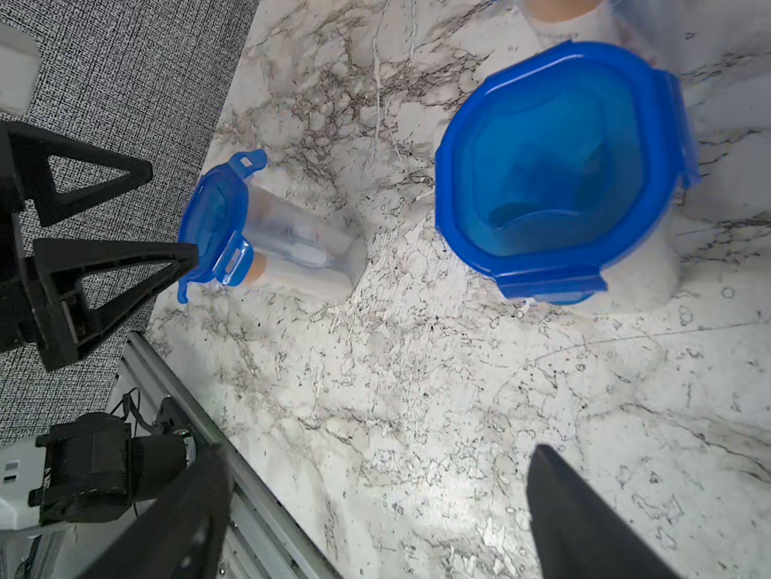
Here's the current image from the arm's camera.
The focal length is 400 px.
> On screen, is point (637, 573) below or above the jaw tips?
Point (637, 573) appears below the jaw tips in the frame.
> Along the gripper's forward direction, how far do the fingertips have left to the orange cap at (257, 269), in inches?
The orange cap at (257, 269): 8 inches.
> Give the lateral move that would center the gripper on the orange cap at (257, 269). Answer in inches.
Around 4 inches left.
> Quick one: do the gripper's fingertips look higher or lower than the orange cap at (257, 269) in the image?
The gripper's fingertips are lower in the image.
